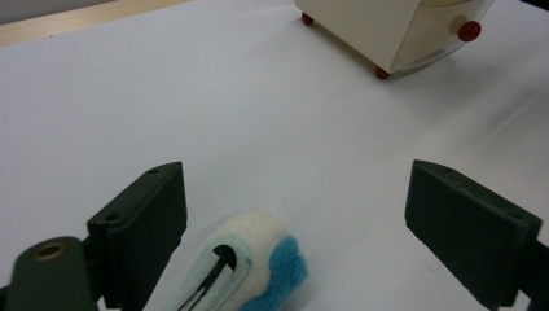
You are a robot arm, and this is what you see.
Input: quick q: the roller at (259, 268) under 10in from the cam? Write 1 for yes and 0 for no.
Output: 1
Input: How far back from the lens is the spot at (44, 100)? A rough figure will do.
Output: Roughly 25cm from the viewpoint.
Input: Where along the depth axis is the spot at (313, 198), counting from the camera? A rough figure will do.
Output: 20cm from the camera.
